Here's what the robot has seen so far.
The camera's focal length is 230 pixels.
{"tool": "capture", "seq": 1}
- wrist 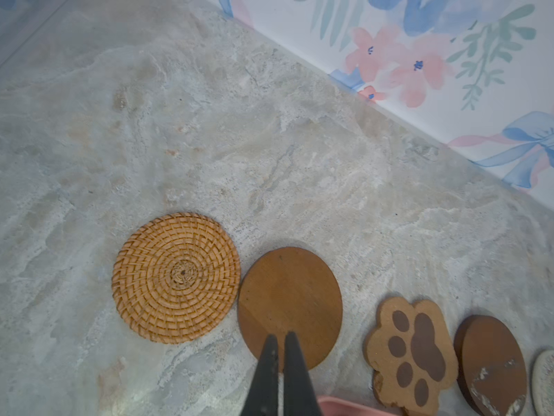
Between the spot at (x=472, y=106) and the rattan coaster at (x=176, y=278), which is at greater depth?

The spot at (x=472, y=106).

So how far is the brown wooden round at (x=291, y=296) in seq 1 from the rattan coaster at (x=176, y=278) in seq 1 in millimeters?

107 millimeters.

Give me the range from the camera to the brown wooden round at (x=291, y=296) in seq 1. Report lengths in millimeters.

227 millimeters.

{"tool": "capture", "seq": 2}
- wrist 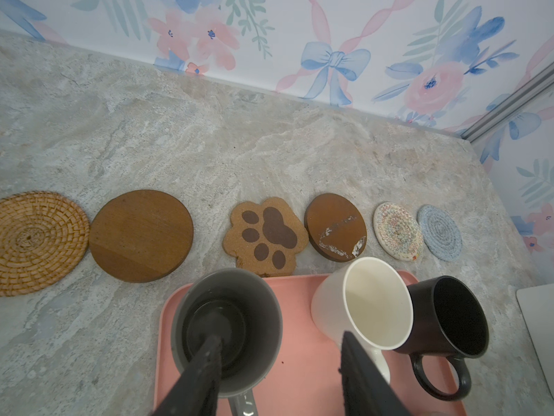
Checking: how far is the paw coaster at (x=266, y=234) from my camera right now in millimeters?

326 millimeters.

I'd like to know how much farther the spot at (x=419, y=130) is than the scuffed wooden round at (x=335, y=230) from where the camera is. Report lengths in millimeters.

215 millimeters.

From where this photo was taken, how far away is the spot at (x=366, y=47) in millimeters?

448 millimeters.

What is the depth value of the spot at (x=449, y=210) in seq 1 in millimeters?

333 millimeters.

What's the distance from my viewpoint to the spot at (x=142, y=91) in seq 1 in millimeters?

245 millimeters.

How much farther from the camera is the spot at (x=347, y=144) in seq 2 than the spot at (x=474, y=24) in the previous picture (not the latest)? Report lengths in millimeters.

203 millimeters.

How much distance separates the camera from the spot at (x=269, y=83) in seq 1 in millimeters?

297 millimeters.

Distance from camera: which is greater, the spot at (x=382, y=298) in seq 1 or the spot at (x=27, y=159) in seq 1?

The spot at (x=382, y=298) in seq 1.

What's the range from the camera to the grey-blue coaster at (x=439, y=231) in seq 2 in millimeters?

431 millimeters.

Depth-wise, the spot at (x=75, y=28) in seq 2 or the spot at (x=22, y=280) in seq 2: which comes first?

The spot at (x=22, y=280) in seq 2.

